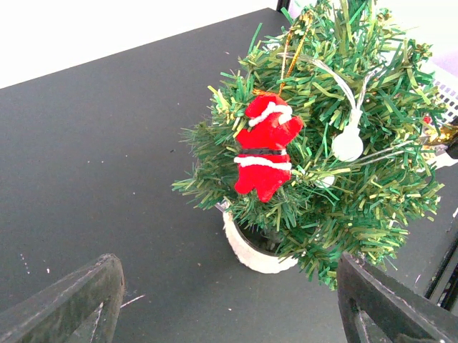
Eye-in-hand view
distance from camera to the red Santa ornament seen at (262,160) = 147mm
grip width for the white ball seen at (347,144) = 14mm
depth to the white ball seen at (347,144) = 141mm
